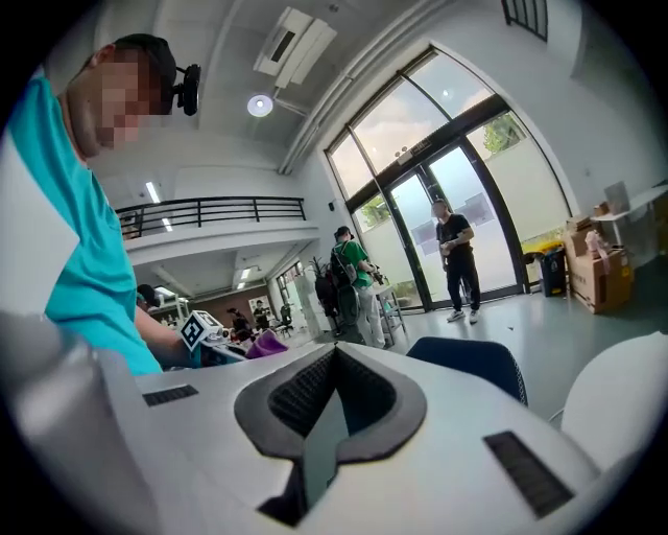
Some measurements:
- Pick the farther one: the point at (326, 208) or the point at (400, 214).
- The point at (326, 208).
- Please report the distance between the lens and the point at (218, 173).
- About 3.15m.
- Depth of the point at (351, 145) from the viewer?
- About 3.18m.
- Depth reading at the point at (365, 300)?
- About 1.90m.
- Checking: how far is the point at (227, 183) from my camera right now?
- About 3.23m.
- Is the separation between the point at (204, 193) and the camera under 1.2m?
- No.
